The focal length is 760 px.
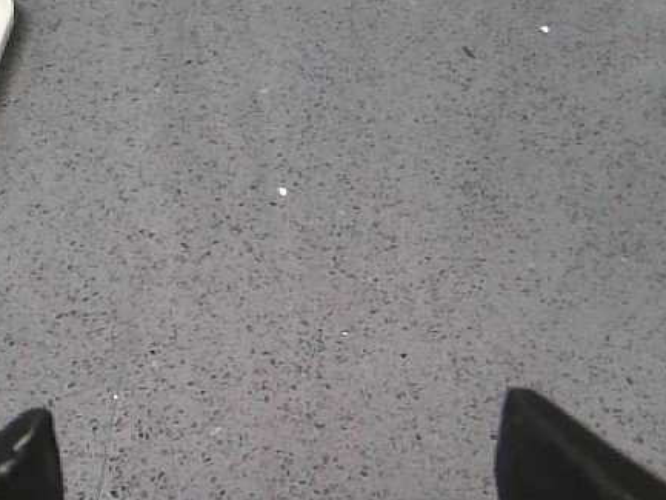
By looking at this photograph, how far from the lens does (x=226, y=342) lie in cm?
32.7

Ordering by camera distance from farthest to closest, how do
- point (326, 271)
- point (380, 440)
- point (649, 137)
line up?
point (649, 137)
point (326, 271)
point (380, 440)

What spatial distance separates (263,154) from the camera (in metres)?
0.392

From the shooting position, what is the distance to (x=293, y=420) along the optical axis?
12.16 inches

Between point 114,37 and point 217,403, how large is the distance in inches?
9.41

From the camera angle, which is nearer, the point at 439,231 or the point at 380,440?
the point at 380,440

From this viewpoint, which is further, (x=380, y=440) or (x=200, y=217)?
(x=200, y=217)

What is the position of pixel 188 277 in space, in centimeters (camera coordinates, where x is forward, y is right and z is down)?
(34.4, -6.6, 1.3)

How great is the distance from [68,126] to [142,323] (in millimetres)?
129

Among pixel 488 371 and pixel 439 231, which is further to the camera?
pixel 439 231

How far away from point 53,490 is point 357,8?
1.346 feet

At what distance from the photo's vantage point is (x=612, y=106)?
43.4cm

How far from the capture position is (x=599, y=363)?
1.110 ft

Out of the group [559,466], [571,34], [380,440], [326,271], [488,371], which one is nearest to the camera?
[559,466]

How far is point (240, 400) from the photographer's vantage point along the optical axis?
31.2cm

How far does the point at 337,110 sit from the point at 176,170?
96mm

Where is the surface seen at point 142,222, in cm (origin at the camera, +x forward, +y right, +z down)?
(35.9, -9.2, -1.3)

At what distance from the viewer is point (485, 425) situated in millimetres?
316

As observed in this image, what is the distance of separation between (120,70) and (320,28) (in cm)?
12.1

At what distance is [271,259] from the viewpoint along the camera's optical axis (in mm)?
354

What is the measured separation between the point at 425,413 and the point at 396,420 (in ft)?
0.043

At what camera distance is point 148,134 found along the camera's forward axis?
0.393 metres

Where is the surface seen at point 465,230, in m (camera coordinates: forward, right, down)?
(0.375, 0.064, -0.010)
